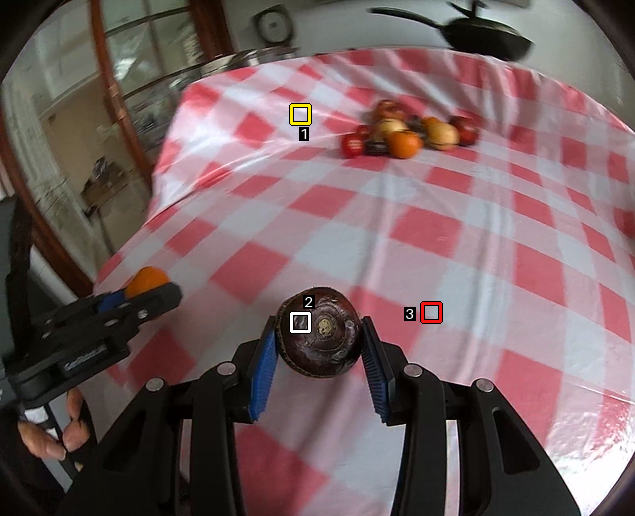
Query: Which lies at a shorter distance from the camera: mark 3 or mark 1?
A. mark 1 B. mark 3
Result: B. mark 3
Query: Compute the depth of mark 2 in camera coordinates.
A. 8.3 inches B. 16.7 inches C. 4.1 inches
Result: C. 4.1 inches
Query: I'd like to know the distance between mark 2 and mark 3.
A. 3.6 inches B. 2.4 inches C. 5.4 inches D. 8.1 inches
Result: A. 3.6 inches
